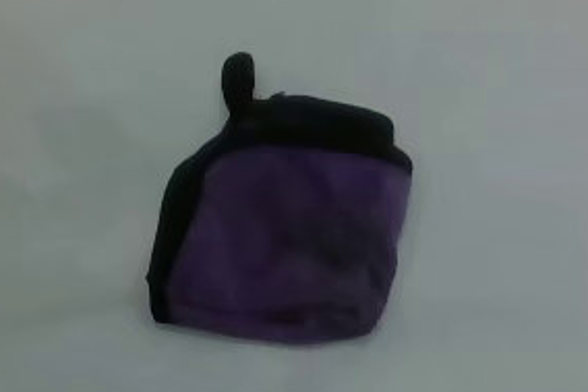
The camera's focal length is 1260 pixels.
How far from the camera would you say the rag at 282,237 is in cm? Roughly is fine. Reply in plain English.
In this image, the depth of the rag at 282,237 is roughly 55 cm.

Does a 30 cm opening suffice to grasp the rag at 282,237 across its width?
Yes

